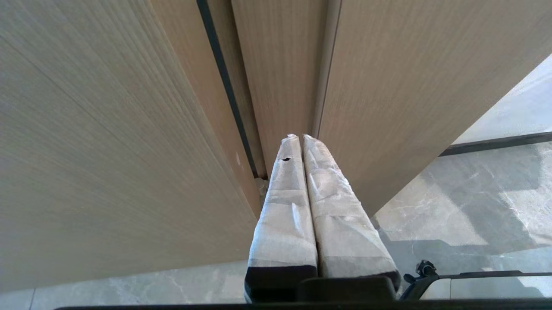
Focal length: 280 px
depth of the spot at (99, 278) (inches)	27.9
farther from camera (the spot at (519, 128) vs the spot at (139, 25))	spot at (519, 128)
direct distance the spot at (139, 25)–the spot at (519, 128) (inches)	37.3
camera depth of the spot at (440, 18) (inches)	6.6
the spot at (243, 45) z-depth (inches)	7.3
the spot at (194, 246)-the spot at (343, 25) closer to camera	spot at (343, 25)
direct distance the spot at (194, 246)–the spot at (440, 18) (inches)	18.3
